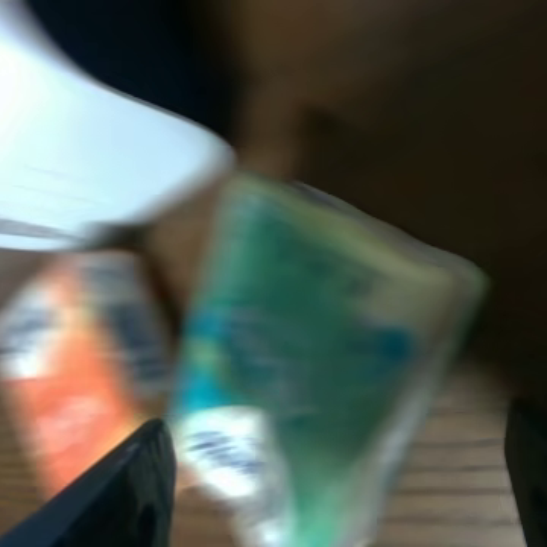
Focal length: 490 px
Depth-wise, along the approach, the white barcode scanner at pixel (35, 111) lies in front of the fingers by 1.3 in.
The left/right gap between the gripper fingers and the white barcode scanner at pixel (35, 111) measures 2.3 in left.
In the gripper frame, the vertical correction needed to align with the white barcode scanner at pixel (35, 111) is 2.3 in up.
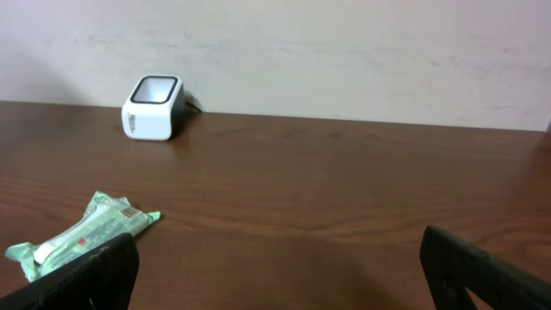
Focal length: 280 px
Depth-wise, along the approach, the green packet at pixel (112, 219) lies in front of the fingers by 6.5 in.
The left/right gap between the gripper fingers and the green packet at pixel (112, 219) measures 6.7 in left.
